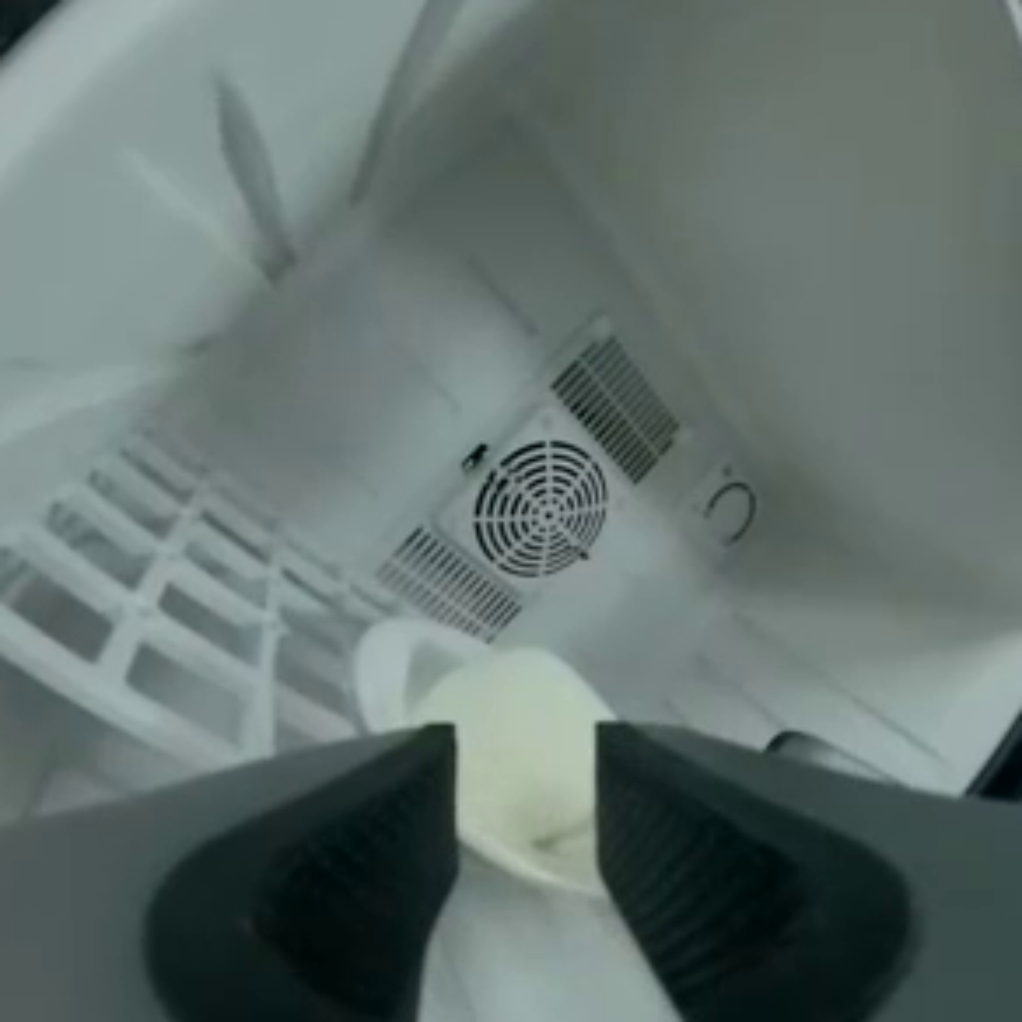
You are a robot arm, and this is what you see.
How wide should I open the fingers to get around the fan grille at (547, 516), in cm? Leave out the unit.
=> 8.1
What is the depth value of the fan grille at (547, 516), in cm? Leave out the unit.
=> 28.9
